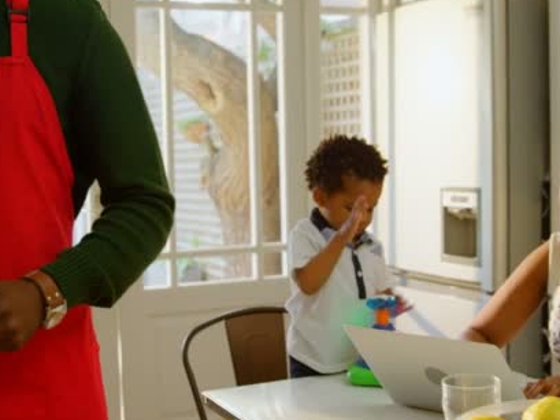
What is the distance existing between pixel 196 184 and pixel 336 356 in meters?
1.60

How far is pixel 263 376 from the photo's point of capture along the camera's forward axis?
2.37 m

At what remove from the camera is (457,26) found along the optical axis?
3413 mm

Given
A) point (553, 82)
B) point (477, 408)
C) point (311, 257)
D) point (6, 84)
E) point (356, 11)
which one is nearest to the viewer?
point (6, 84)

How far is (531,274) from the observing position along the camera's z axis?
6.57 feet

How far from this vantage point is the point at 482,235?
3326 mm

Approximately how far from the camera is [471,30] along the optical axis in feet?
11.0

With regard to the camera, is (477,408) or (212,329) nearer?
(477,408)

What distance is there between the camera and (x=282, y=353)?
2.40 metres

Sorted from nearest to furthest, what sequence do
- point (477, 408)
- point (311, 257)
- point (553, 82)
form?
point (477, 408) < point (311, 257) < point (553, 82)

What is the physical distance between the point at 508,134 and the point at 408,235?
64cm

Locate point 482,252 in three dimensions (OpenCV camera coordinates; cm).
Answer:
(72, 15, 333)

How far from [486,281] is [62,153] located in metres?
2.52

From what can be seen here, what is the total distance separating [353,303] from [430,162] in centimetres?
143

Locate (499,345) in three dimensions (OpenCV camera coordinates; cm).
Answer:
(48, 30, 203)

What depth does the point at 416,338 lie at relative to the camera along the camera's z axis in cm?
149

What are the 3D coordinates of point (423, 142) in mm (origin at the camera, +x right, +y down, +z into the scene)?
(557, -260, 3609)

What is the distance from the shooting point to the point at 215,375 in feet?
11.9

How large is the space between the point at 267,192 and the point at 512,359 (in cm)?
116

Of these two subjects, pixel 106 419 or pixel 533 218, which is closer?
pixel 106 419

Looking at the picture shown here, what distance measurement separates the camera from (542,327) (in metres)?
3.31

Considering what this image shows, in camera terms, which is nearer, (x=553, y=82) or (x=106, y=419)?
(x=106, y=419)

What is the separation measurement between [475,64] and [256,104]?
882mm
